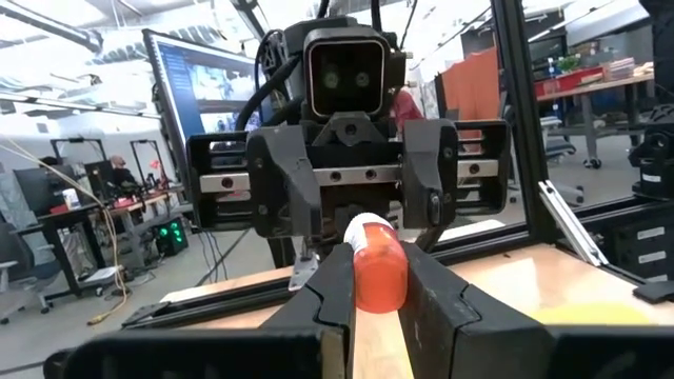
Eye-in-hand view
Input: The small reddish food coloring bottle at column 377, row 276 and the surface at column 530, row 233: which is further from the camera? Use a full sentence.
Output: For the small reddish food coloring bottle at column 377, row 276 versus the surface at column 530, row 233, the deeper object is the surface at column 530, row 233.
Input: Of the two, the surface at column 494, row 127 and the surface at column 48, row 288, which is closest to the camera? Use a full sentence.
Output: Comparing the surface at column 494, row 127 and the surface at column 48, row 288, the smaller distance from the camera belongs to the surface at column 494, row 127.
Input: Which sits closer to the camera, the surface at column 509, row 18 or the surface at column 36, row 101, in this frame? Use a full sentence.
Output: Of the surface at column 509, row 18 and the surface at column 36, row 101, the lower depth value goes to the surface at column 509, row 18.
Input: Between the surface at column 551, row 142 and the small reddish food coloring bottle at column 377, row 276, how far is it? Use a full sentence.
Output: In the real scene, the small reddish food coloring bottle at column 377, row 276 and the surface at column 551, row 142 are separated by 511cm, point to point.
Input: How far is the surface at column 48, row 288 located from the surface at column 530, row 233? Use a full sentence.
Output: A string stretched from the surface at column 48, row 288 to the surface at column 530, row 233 would measure 484cm.
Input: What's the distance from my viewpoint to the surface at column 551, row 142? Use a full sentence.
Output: Seen from the camera, the surface at column 551, row 142 lies at a depth of 437cm.
